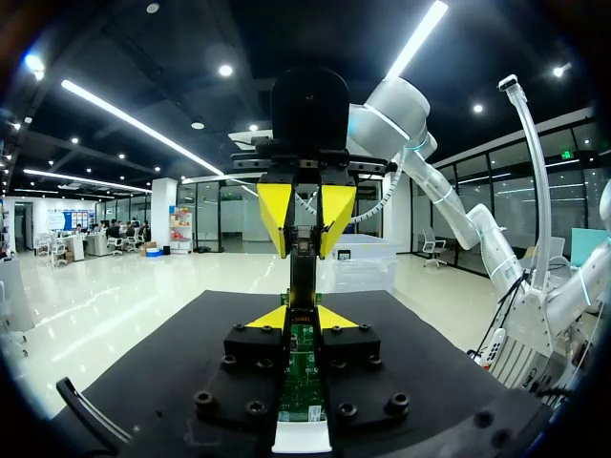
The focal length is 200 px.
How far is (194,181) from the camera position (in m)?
5.511

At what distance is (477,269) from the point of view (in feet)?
10.628

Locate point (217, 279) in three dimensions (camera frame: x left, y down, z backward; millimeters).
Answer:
(1582, 826, -3229)

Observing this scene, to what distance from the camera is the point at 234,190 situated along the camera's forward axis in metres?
5.682

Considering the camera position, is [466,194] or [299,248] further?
[466,194]

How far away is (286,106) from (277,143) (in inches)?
1.40

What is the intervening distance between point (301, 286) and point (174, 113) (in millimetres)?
3465

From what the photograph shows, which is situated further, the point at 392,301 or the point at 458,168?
the point at 458,168

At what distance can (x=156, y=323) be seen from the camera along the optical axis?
1.516 meters

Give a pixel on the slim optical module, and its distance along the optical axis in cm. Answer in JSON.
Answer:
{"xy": [302, 278], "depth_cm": 11.4}

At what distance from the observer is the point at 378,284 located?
2444mm

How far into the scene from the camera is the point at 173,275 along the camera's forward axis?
3.186 metres

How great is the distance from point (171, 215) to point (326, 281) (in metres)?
5.203

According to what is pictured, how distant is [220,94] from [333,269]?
9.090 feet

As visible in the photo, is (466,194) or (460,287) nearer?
(460,287)

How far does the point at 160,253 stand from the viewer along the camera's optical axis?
479.8 centimetres

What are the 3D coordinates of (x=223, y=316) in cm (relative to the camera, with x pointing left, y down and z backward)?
(23.5, 23.7, -49.8)

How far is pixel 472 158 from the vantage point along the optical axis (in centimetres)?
289.5
